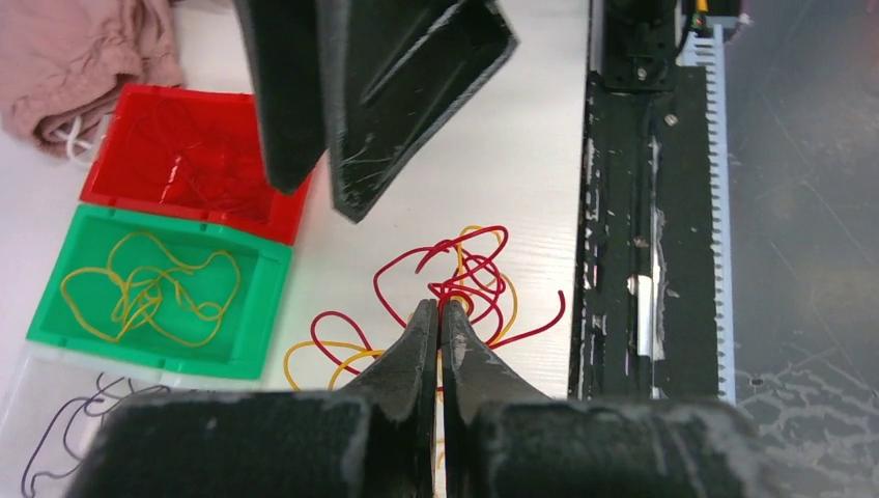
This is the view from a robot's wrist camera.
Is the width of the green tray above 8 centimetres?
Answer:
yes
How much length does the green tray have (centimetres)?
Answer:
18.3 centimetres
